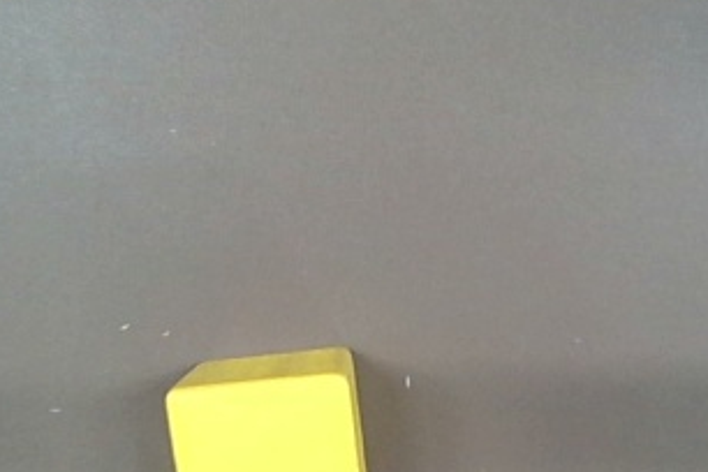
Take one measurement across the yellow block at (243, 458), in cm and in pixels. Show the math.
Real size ≈ 4.9 cm
Opposite edges: (178, 466), (362, 446)
Size in the image = √((362 − 178)² + (466 − 446)²) = 185 px
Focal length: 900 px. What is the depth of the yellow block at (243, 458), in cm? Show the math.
Depth = focal length × real size ÷ size in the image = 900 × 4.9 ÷ 185 = 23.8 cm
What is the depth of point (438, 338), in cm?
28.5
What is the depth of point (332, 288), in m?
0.28
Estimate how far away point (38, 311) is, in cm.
28.0
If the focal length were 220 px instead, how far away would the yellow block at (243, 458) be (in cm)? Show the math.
Depth = focal length × real size ÷ size in the image = 220 × 4.9 ÷ 185 = 5.8 cm
